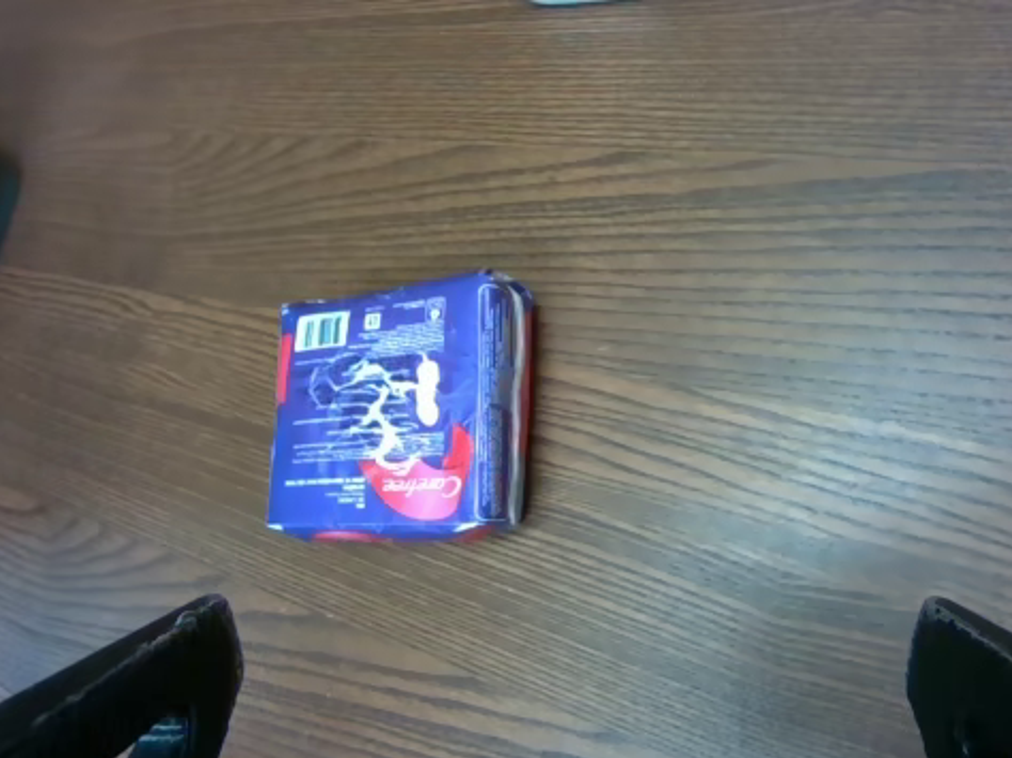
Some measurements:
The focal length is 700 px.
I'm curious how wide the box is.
about 12.9 cm
